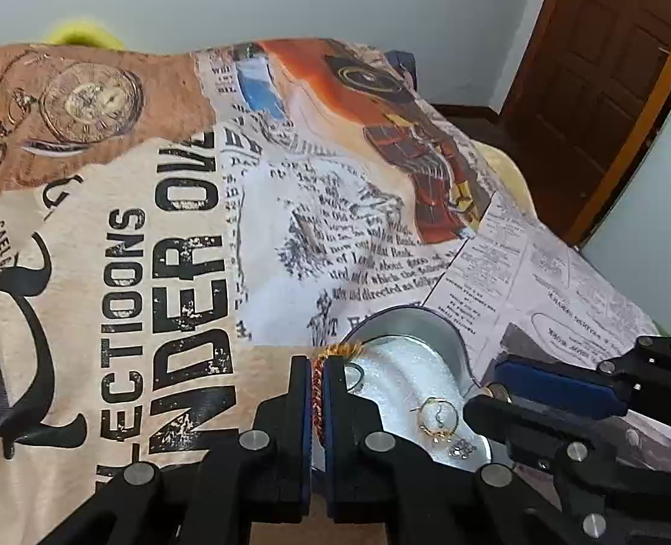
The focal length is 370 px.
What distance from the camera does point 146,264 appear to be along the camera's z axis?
0.617 ft

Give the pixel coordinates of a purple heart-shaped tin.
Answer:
[447, 329]

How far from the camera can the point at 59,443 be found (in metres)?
0.12

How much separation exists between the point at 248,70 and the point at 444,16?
1.32 meters

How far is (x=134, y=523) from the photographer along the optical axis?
1.94 inches

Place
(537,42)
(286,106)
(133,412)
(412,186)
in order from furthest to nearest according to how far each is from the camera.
1. (537,42)
2. (286,106)
3. (412,186)
4. (133,412)

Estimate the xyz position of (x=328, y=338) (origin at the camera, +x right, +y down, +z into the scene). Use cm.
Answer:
(-0.3, 3.4, 18.8)

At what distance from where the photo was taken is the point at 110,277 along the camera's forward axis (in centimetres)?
17.6

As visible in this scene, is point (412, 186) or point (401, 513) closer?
point (401, 513)

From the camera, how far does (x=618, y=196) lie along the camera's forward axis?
0.93 m

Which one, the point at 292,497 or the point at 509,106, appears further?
the point at 509,106

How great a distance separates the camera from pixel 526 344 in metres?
0.21

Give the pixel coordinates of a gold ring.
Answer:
(438, 417)

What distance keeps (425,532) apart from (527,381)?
0.10 meters

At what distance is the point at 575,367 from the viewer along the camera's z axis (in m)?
0.12

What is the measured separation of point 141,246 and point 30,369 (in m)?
0.10

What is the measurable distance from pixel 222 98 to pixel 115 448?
0.47 m

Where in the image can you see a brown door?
[617, 34]

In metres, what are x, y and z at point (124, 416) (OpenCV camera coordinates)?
(-0.096, 0.066, 0.141)

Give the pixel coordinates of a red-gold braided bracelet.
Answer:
[317,393]

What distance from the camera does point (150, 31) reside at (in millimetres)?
899
